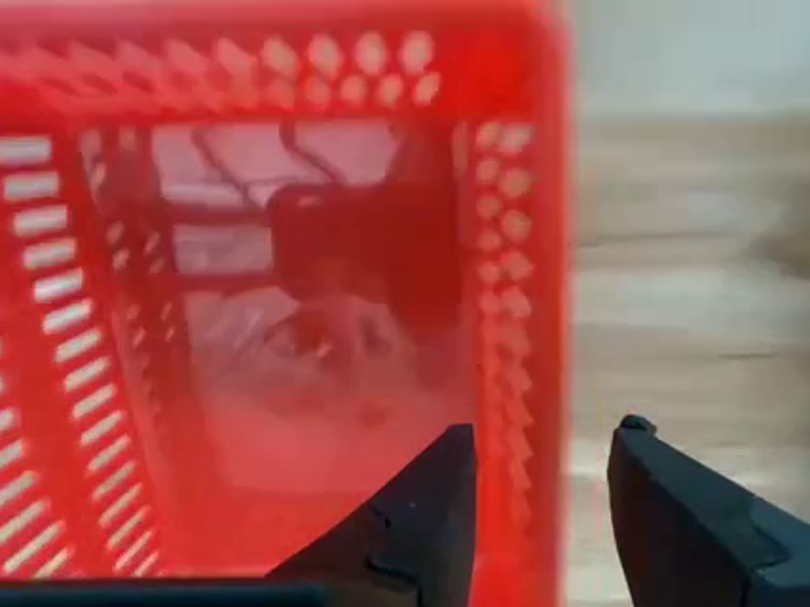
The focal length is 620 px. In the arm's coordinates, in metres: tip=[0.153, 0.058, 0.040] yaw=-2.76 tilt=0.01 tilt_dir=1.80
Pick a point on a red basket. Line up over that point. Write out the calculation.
Red basket: pixel (217, 198)
Going straight down, the gripper lands at: (550, 438)
Error right in the image ≈ -0.076 m
Error up in the image ≈ 0.036 m
Image right, in the arm's axes = (cos(yaw), sin(yaw)) = (cos(-2.76), sin(-2.76)) = (-0.928, -0.372)
Image up, in the arm's axes = (-sin(yaw), cos(yaw)) = (0.372, -0.928)
Move = error right * image right + error up * image up = -0.076 * (-0.928, -0.372) + 0.036 * (0.372, -0.928) = (0.084, -0.005) m
New position = tip + move = (0.153, 0.058) + (0.084, -0.005) = (0.237, 0.053) m
Distance to move = sqrt(0.084^2 + (-0.005)^2) = 0.084 m
Lined up already (within 0.02 m)? 0.084 >= 0.02, so no
